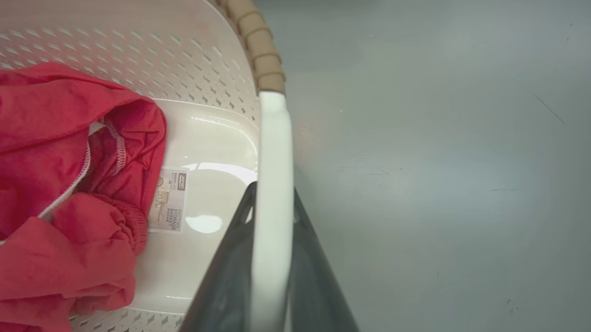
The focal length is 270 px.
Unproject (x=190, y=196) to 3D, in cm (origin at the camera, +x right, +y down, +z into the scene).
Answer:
(-8.6, 2.5, 21.6)

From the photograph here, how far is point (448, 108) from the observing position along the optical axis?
22.7 cm

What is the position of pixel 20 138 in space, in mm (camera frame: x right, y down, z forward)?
(-176, -18, 159)

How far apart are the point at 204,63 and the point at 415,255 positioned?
0.205m

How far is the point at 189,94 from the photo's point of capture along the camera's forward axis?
0.212m

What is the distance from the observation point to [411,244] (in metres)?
0.209

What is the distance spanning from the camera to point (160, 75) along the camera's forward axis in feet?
0.644

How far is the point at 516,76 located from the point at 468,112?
0.049 m

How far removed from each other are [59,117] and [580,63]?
0.392 metres

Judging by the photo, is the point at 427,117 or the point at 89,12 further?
the point at 427,117

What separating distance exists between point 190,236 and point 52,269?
90mm

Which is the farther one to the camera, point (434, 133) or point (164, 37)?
point (434, 133)

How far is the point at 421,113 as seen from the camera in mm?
225

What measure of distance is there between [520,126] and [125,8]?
286 millimetres

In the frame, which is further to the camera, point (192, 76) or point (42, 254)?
point (192, 76)

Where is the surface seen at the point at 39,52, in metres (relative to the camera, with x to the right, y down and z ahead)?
(-0.180, -0.081, 0.179)

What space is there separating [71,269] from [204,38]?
14.9cm

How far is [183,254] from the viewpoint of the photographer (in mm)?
205

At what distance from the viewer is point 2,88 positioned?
0.159 meters

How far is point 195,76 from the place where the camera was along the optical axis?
0.620ft

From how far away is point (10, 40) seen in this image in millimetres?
167
